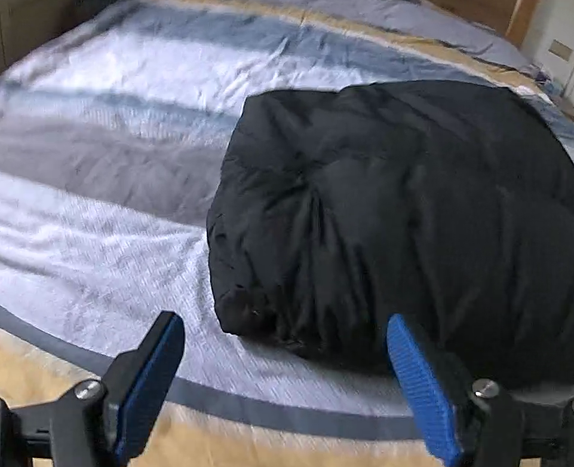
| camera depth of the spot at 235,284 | 277 millimeters |
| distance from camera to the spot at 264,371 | 291 millimeters |
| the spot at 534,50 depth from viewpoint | 1532 millimeters |
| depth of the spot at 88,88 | 556 millimeters |
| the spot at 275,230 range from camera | 260 millimeters |
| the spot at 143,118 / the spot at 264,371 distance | 417 millimeters |
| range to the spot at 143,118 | 513 millimeters |
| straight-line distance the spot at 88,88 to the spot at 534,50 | 2161 millimeters |
